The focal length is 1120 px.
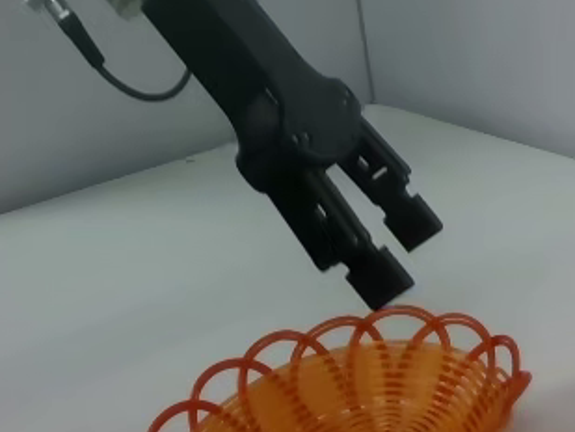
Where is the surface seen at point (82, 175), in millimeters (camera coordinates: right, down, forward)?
(-165, -32, 897)

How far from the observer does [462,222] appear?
68.5 cm

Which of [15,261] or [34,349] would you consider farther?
[15,261]

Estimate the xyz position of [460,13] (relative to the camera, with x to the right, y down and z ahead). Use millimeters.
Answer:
(127, -148, 832)

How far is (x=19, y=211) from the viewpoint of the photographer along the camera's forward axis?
85.7cm

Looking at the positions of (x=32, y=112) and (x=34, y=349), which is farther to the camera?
(x=32, y=112)

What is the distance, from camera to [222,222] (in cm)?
75.6

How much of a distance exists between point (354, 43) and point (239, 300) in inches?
15.57

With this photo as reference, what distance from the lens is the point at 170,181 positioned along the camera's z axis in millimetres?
862

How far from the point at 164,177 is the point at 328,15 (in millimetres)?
204

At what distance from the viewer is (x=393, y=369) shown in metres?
0.451

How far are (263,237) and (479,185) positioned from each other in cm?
14.4

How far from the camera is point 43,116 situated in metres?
0.871

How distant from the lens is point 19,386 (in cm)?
57.7

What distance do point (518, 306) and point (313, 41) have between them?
0.432 metres

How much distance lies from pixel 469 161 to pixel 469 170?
2.2 centimetres

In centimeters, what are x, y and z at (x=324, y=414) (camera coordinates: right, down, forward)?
(1.4, 7.6, 44.7)

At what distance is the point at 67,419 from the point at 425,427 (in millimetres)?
186

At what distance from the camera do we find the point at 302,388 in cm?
44.9

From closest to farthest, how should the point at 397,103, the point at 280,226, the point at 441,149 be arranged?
the point at 280,226, the point at 441,149, the point at 397,103

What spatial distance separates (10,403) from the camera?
562mm

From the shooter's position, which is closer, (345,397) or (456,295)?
(345,397)

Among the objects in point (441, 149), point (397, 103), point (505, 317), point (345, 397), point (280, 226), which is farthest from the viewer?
point (397, 103)
